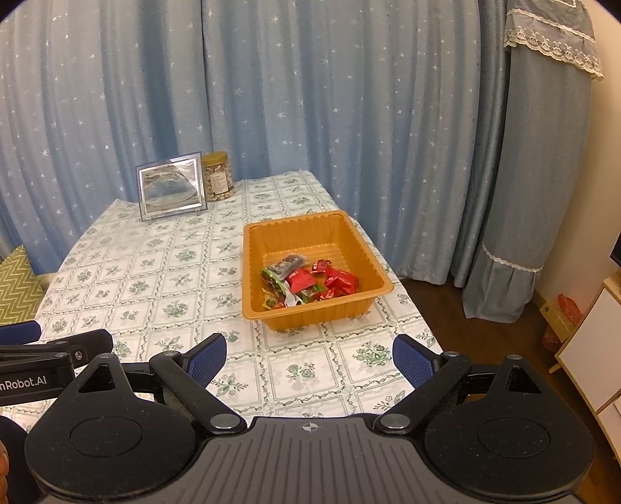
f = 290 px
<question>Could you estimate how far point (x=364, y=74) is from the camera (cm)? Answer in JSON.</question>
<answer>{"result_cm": 89.8}</answer>
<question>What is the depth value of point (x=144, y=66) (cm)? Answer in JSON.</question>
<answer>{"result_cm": 69.6}</answer>
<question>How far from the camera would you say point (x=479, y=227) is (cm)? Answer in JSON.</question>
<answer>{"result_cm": 127.4}</answer>
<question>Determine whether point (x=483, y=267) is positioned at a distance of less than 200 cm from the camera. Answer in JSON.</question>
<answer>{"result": true}</answer>
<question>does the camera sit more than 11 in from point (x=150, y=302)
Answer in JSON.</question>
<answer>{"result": true}</answer>
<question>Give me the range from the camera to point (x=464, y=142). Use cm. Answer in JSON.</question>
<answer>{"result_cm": 108.2}</answer>
